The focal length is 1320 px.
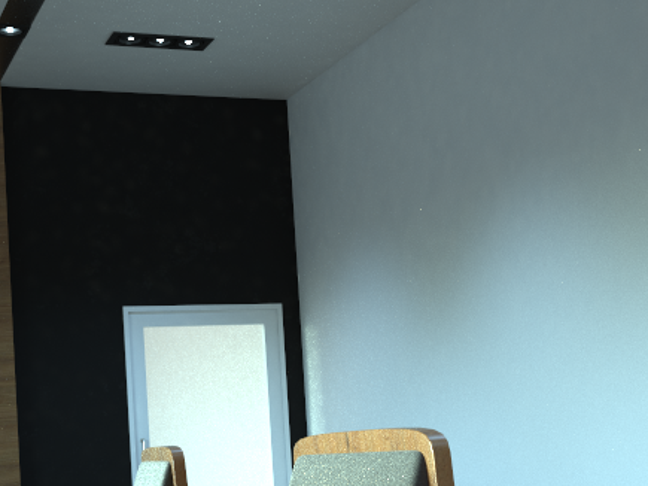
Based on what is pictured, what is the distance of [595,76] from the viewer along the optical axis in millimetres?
6327

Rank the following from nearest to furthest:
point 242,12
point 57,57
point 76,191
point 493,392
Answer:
point 493,392 < point 242,12 < point 57,57 < point 76,191

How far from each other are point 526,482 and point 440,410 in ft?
3.39

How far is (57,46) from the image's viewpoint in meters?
8.55

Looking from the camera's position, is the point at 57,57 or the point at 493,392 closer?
the point at 493,392

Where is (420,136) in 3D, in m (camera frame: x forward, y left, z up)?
(8.04, -0.59, 0.64)

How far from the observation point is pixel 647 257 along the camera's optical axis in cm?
592

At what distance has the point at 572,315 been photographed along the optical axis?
6473 mm

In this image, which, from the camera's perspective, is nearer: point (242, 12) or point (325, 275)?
point (242, 12)

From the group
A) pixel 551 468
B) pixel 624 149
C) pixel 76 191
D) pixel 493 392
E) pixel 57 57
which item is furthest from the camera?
pixel 76 191

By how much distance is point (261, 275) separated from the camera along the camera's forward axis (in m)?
9.84

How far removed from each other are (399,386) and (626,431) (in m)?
2.44

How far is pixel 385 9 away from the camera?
8199 mm

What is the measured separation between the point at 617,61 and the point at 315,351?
4078 millimetres

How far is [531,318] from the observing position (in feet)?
22.4

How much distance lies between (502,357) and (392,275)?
1461 mm

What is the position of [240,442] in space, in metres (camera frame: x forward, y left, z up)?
(9.59, 0.61, -1.46)

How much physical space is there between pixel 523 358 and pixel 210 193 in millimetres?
3583

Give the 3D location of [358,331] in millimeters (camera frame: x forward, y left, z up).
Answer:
(8899, -232, -600)

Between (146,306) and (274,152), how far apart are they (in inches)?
61.2

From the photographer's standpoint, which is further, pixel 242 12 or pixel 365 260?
pixel 365 260

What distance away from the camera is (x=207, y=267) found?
969 cm

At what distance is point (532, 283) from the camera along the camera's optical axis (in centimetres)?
683
